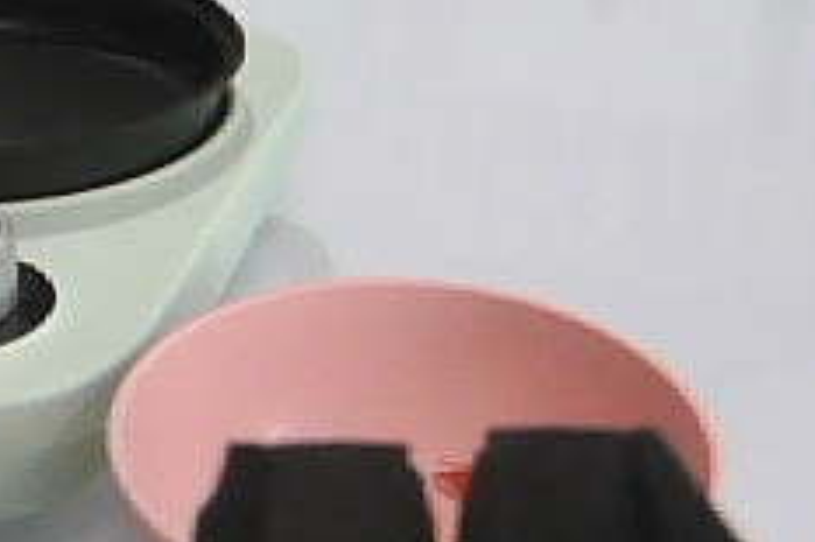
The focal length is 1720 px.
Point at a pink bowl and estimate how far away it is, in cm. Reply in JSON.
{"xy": [410, 410], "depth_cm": 42.7}
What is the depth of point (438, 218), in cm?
59.8
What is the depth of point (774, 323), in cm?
54.8
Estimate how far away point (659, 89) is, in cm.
72.9
